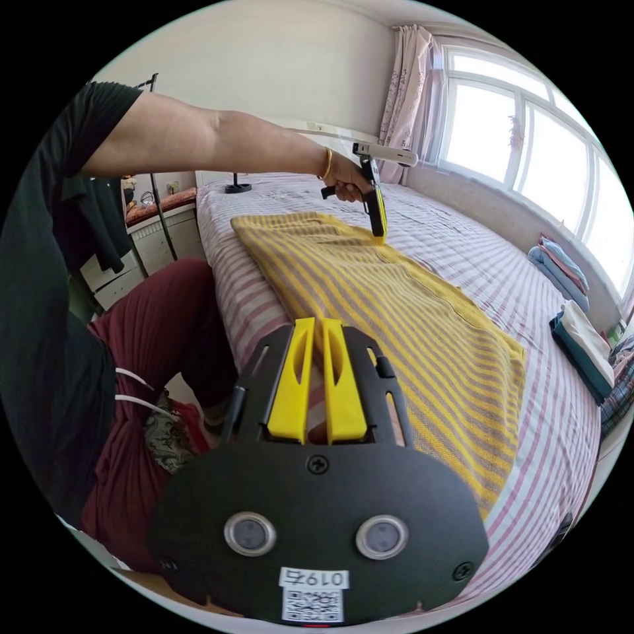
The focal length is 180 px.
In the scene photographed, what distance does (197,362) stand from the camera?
574 mm

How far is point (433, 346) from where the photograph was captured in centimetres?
27.6

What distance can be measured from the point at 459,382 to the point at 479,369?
6.7cm

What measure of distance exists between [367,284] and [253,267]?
290 mm

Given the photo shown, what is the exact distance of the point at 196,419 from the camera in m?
0.779

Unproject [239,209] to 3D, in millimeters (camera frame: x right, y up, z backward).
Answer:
(-436, 606, -852)

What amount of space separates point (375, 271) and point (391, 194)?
1775 millimetres

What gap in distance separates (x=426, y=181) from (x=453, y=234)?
6.788 ft

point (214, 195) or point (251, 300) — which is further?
point (214, 195)

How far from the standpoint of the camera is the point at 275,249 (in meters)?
0.379

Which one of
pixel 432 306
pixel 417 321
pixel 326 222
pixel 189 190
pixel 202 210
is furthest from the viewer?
pixel 189 190

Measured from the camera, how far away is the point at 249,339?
337mm

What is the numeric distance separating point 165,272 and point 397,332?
687 millimetres

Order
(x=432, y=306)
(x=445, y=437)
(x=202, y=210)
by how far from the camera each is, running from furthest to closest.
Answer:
(x=202, y=210)
(x=432, y=306)
(x=445, y=437)

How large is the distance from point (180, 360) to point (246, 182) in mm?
1806

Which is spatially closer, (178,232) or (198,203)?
(198,203)

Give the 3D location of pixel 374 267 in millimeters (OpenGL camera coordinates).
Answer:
(146, 139, -459)

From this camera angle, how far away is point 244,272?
442 mm

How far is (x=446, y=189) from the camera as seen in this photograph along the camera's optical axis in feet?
6.086

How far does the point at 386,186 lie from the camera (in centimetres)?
199.5

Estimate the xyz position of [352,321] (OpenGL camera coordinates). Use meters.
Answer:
(0.050, -0.002, -0.266)

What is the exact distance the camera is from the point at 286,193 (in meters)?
1.199

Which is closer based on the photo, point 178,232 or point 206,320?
point 206,320
